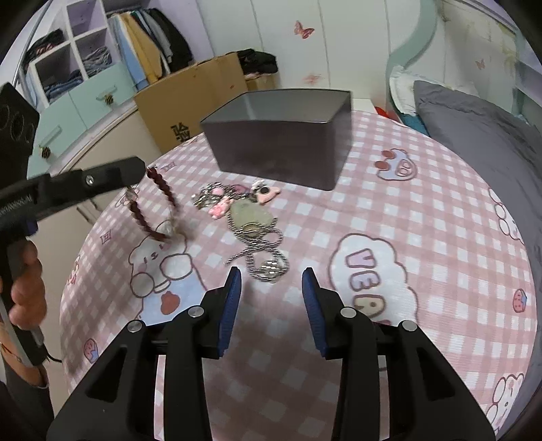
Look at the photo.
1. The pink checked cloth @ <407, 237> nearer to the lens than the open grey metal box @ <285, 136>? Answer yes or no.
yes
2. Which of point <434, 317> and point <264, 134> is at the front, depth-wise? Tell me briefly.
Point <434, 317> is nearer.
3. Let me know the depth of point <400, 257>. Give it in inches. A rough figure will do. Tell me briefly.
About 5 in.
4. Which is the more faraway one, point <245, 191> or point <287, 132>? Tell me briefly.
Point <245, 191> is deeper.
